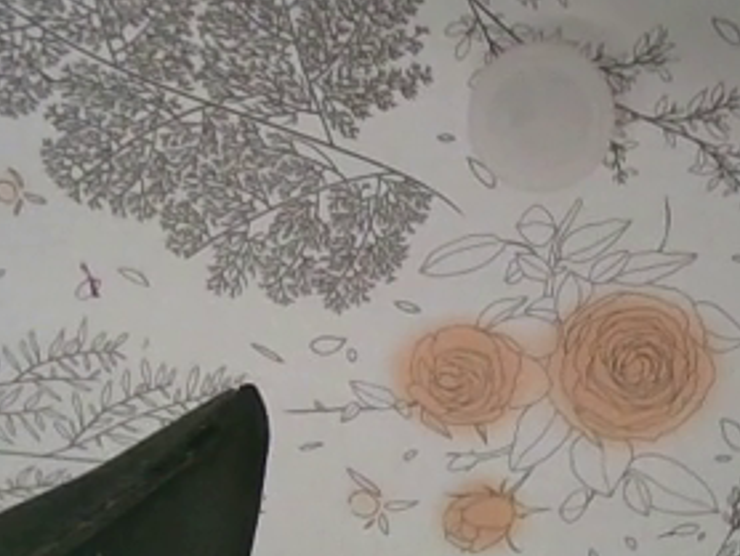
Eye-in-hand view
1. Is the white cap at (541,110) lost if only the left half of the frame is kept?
yes
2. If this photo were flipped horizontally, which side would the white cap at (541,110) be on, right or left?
left
